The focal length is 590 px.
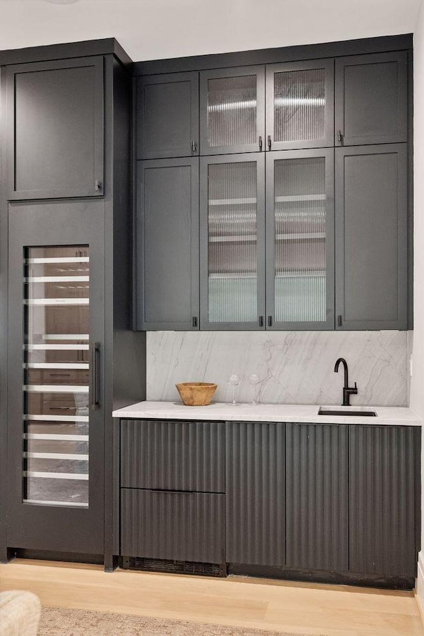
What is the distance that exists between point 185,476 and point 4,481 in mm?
1065

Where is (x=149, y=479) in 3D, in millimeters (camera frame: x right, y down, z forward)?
(-345, 889, 3250)

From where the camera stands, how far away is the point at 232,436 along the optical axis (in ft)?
10.4

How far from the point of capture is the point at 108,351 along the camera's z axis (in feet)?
10.8

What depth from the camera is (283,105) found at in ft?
11.2

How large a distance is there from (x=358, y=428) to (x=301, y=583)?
882 millimetres

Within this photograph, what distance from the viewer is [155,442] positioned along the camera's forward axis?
3.25 meters

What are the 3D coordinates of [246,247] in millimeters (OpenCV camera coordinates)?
(204, -413, 3453)

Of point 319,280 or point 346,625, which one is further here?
point 319,280

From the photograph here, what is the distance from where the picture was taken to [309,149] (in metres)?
3.36

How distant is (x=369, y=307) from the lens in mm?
3291

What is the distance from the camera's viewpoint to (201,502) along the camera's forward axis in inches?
125

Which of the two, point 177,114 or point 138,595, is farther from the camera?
point 177,114

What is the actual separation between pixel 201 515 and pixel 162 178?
196 cm

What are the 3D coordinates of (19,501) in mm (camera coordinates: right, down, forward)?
(-1097, 1048, 3363)

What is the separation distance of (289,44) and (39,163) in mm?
1580

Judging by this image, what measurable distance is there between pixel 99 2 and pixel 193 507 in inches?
104

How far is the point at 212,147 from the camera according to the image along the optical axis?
349 centimetres

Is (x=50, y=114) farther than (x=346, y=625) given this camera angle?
Yes

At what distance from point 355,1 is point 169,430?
2.38 meters

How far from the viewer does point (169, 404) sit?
363cm
